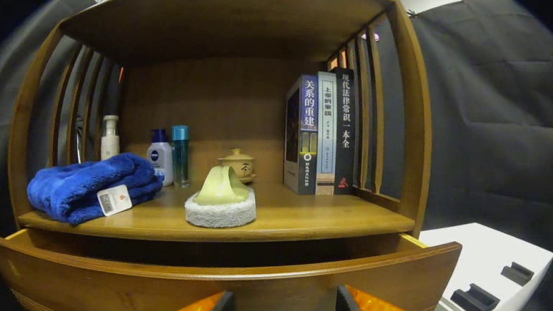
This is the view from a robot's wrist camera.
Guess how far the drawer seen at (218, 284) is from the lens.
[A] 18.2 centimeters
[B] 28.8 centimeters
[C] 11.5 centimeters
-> C
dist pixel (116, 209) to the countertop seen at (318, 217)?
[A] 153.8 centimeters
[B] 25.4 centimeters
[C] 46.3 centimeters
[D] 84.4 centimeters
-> B
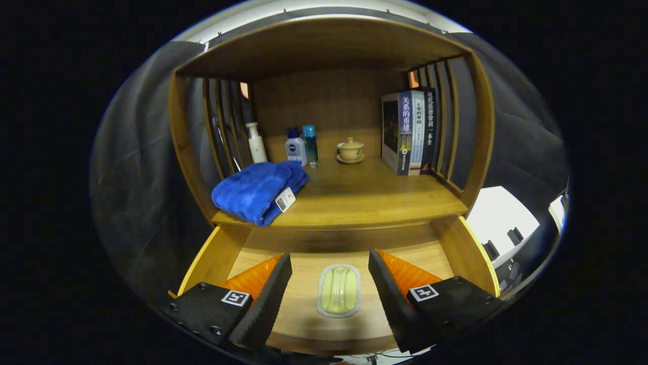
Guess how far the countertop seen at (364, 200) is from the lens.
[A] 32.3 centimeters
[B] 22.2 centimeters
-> A
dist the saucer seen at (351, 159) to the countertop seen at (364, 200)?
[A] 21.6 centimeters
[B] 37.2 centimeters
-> A
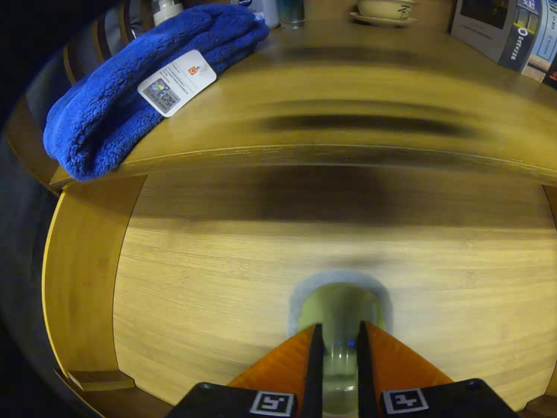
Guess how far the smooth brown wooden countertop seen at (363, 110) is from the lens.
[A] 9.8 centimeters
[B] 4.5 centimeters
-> A
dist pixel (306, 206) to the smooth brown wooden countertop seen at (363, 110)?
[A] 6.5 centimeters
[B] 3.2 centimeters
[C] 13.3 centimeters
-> C
